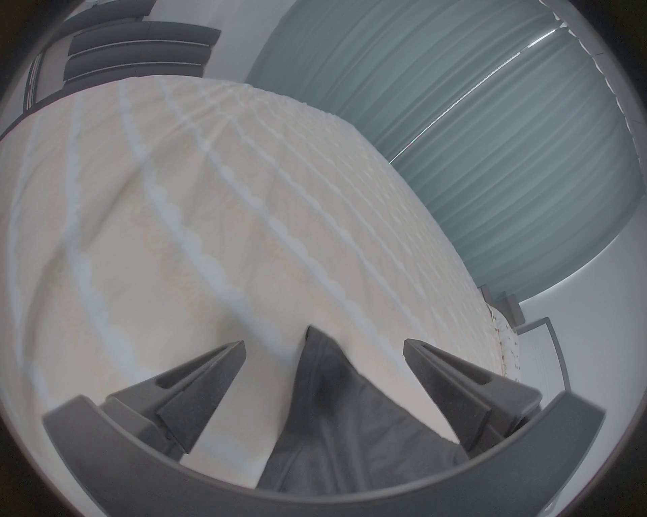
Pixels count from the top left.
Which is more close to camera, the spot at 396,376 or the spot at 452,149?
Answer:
The spot at 396,376.
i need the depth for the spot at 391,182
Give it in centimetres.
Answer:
60.4 cm.
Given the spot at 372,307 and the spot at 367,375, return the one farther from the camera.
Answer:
The spot at 372,307.
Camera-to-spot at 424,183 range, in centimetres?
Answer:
107.2 cm.
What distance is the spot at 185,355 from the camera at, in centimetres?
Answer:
7.9 cm.
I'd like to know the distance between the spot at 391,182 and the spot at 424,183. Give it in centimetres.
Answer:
70.2 cm.
